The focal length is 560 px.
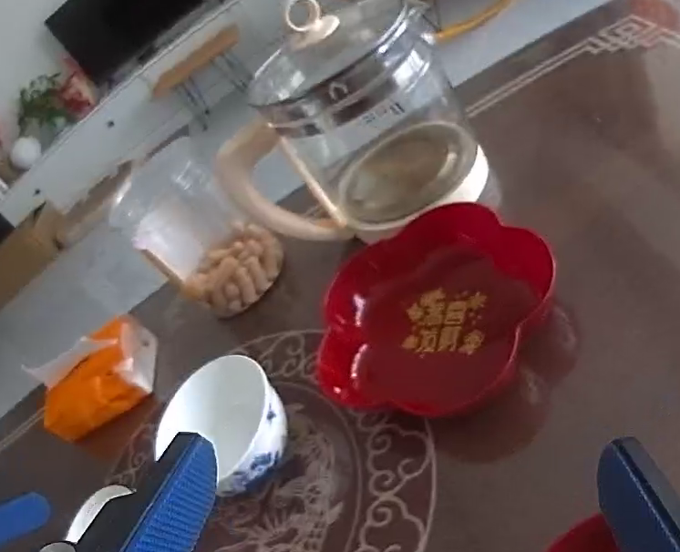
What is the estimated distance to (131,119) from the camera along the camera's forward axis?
2.695 m

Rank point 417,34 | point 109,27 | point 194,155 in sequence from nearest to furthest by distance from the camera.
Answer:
1. point 417,34
2. point 194,155
3. point 109,27

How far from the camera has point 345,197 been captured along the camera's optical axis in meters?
0.484

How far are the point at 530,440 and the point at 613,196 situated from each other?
0.207 m

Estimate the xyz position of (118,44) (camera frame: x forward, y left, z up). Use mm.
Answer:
(2581, 1164, 1188)

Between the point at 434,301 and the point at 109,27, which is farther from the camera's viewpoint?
the point at 109,27

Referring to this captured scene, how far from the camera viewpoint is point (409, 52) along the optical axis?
396mm

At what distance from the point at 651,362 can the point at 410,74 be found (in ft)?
0.873

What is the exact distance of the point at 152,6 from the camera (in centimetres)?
250.8

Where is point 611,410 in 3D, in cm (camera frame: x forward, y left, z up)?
(29.7, -15.8, -7.9)

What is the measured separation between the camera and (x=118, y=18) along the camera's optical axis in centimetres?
250.2

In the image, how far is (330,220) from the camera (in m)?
0.524

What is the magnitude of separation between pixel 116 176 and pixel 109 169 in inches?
5.45

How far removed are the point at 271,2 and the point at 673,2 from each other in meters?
2.339

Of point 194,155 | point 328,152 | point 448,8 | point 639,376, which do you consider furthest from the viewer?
point 448,8

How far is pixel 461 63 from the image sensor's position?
1684mm

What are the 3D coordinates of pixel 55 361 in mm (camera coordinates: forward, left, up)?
(532, 300, -86)

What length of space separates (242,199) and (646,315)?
332 millimetres

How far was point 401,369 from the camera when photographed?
397 millimetres

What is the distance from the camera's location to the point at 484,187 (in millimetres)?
483

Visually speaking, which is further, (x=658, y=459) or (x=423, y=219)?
(x=423, y=219)

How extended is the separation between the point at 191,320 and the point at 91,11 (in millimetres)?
2563

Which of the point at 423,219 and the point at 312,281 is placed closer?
the point at 423,219
